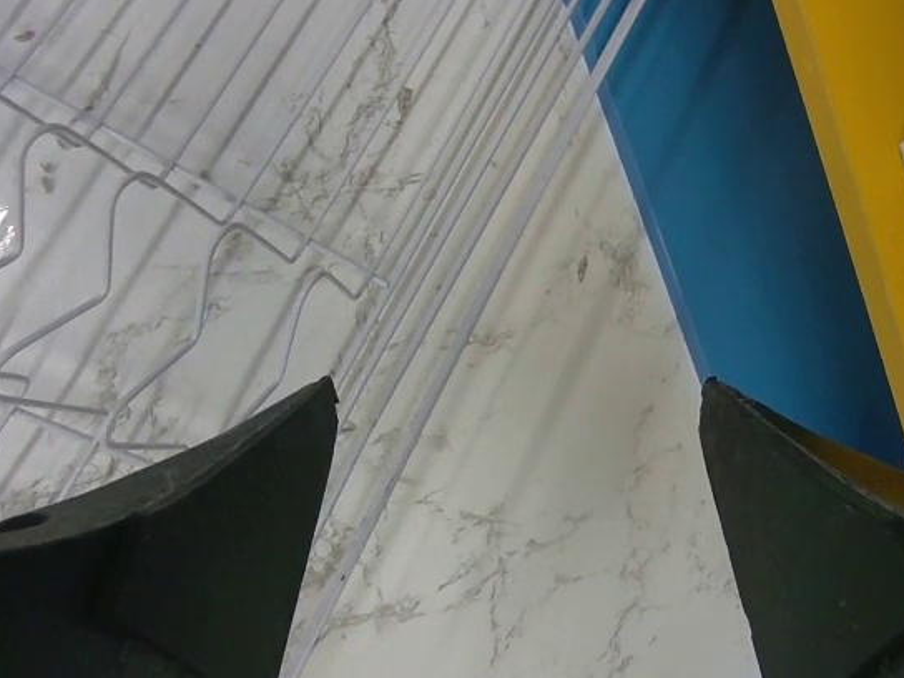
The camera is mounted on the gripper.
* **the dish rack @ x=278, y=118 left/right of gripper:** Left.
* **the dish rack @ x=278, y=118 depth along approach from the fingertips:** 179 millimeters.
